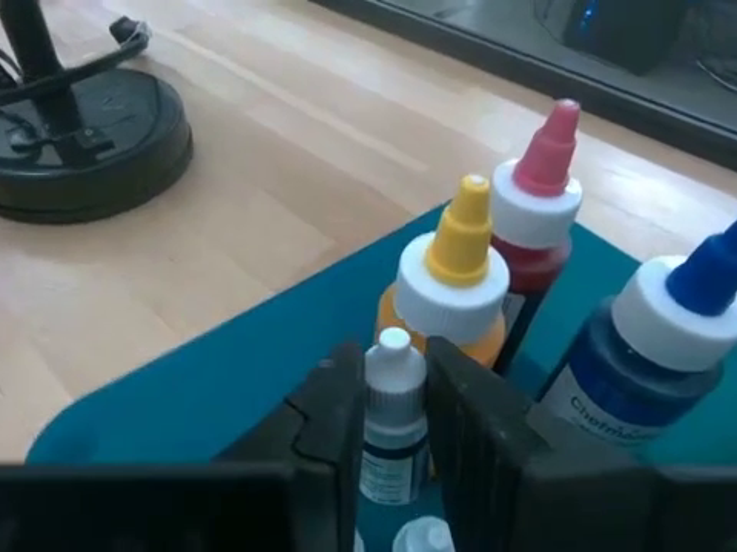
Prompt: Camera distance of the white cap located at <395, 365>? No need to be exact.
Response: 4 inches.

Prompt: Camera distance of point <163, 298>? No need to be exact.
Response: 9 inches.

Prompt: Camera distance of the tiny white-capped dropper bottle located at <395, 414>? No need to be exact.
Response: 4 inches.

Prompt: Camera distance of point <662, 422>? No need to be exact.
Response: 5 inches.

Prompt: Camera distance of point <671, 75>? No need to be exact.
Response: 96 inches.

Prompt: Camera distance of point <596, 267>? No need to be exact.
Response: 10 inches.

